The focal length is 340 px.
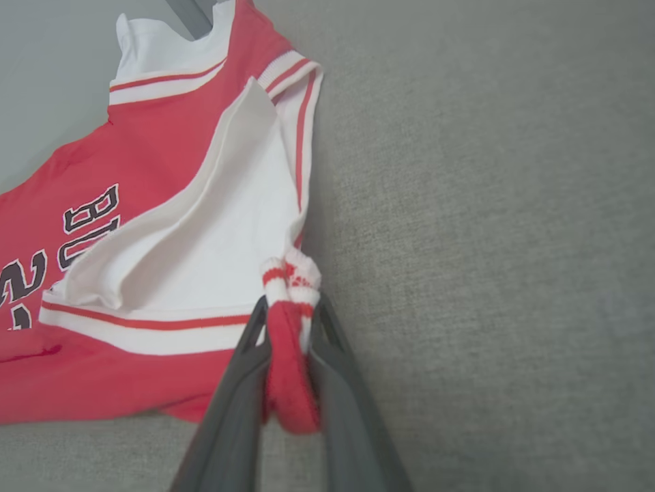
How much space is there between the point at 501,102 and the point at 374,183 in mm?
51

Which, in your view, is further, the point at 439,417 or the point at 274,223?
the point at 274,223

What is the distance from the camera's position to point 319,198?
0.452ft

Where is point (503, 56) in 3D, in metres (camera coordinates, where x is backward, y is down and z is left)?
(-0.132, -0.071, -0.066)

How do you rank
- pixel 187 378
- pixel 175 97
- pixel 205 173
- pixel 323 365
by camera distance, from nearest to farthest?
pixel 323 365 < pixel 187 378 < pixel 205 173 < pixel 175 97

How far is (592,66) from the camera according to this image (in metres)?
0.12

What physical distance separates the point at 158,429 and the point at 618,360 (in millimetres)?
146

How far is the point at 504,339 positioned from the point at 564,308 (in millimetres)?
16

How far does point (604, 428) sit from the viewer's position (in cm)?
7.7

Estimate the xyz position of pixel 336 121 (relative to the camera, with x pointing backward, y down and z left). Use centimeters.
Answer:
(-15.2, -5.5, -0.4)

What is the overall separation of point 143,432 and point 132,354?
1.22 inches

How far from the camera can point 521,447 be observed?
0.08 meters

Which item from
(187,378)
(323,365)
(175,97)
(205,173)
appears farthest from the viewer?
(175,97)

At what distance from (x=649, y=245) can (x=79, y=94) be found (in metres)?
0.88

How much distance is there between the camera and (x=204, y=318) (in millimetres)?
124

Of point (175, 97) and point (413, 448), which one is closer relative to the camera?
point (413, 448)

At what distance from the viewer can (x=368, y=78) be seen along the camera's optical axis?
157 mm

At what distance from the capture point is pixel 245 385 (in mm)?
66

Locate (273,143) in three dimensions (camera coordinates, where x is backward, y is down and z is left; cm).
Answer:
(-14.1, -4.3, 2.3)

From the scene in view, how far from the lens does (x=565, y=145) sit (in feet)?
0.36

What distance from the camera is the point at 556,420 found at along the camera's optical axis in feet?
0.27

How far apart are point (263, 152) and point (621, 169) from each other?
0.386ft

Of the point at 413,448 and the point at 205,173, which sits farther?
the point at 205,173
